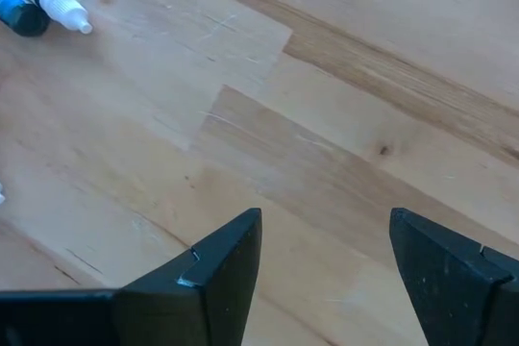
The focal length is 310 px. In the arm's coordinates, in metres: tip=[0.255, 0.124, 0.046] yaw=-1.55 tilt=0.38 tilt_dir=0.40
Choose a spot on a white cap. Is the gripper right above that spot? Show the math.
White cap: pixel (77, 19)
Spot straight below the gripper: (339, 207)
Offset right in the image ~ -0.142 m
Offset up in the image ~ 0.100 m
Image right, in the arm's axes = (cos(yaw), sin(yaw)) = (cos(-1.55), sin(-1.55)) = (0.021, -1.000)
Image up, in the arm's axes = (-sin(yaw), cos(yaw)) = (1.000, 0.021)
Move = offset right * image right + offset up * image up = -0.142 * (0.021, -1.000) + 0.100 * (1.000, 0.021) = (0.097, 0.144) m
New position = tip + move = (0.255, 0.124) + (0.097, 0.144) = (0.352, 0.268) m
Length of the move = sqrt(0.097**2 + 0.144**2) = 0.174 m
Lined up (within 0.02 m)? 0.174 >= 0.02, so no
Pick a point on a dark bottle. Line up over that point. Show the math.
Dark bottle: pixel (23, 15)
Spot straight below the gripper: (339, 207)
Offset right in the image ~ -0.172 m
Offset up in the image ~ 0.103 m
Image right, in the arm's axes = (cos(yaw), sin(yaw)) = (cos(-1.55), sin(-1.55)) = (0.021, -1.000)
Image up, in the arm's axes = (-sin(yaw), cos(yaw)) = (1.000, 0.021)
Move = offset right * image right + offset up * image up = -0.172 * (0.021, -1.000) + 0.103 * (1.000, 0.021) = (0.099, 0.174) m
New position = tip + move = (0.255, 0.124) + (0.099, 0.174) = (0.354, 0.298) m
Length of the move = sqrt(0.099**2 + 0.174**2) = 0.200 m
Lined up before moving (within 0.02 m)? 0.200 >= 0.02, so no
